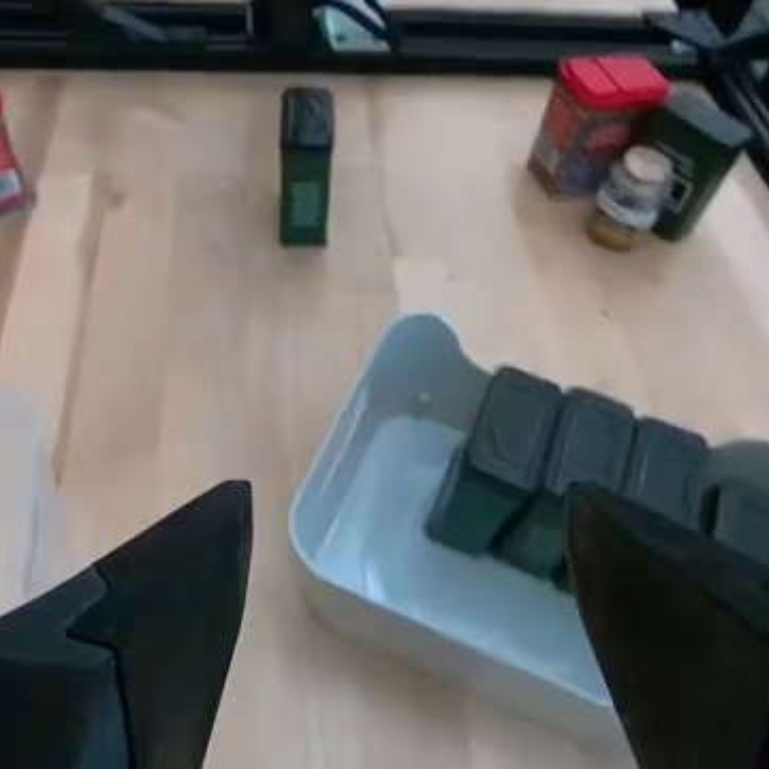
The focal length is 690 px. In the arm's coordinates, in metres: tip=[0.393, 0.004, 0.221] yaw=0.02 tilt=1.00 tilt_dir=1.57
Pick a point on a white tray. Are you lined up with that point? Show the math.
White tray: pixel (447, 607)
Where the gripper would land if lowered vertically: (358, 750)
Gap right in the image: about 0.042 m
Gap up in the image: about 0.061 m
Image right, in the arm's axes = (cos(yaw), sin(yaw)) = (cos(0.02), sin(0.02)) = (1.000, 0.020)
Image up, in the arm's axes = (-sin(yaw), cos(yaw)) = (-0.020, 1.000)
Move = gap right * image right + gap up * image up = 0.042 * (1.000, 0.020) + 0.061 * (-0.020, 1.000) = (0.041, 0.062) m
Target = tip + move = (0.393, 0.004) + (0.041, 0.062) = (0.434, 0.066) m
Length of the move = sqrt(0.041^2 + 0.062^2) = 0.074 m
Lined up (within 0.02 m)? 0.074 >= 0.02, so no
